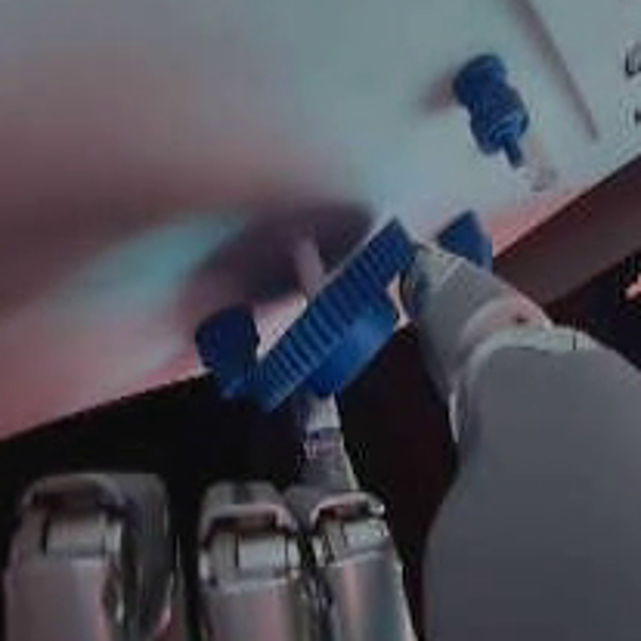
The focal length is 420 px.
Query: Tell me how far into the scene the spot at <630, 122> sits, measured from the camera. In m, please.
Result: 0.12 m
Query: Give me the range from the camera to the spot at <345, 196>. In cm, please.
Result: 12 cm
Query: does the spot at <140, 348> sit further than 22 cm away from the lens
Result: no
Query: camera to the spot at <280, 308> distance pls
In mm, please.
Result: 166 mm
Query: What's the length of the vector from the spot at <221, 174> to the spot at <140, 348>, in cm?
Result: 7 cm
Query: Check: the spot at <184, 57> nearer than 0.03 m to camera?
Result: no
